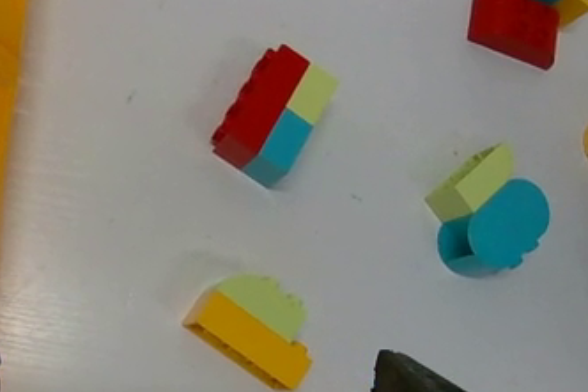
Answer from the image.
Prompt: Which direction, left or right, aligns the end effector with the teal-blue lego seen at <289, 135>? Tell me briefly.
Response: Right!

Prompt: What lateral offset do the fingertips have to make up to be aligned with the pale green lego seen at <257, 295>, in inches? Tell me briefly.
Response: Should be 1.2 inches right.

Prompt: With 10 inches more along my pointing direction, would I still be short of the pale green lego seen at <257, 295>? Reply YES or NO.
Response: NO.

Prompt: Measured only along the gripper's pointing direction, how far away from the fingertips is the teal-blue lego seen at <289, 135>, in inches? Tell me briefly.
Response: Around 8.5 inches forward.

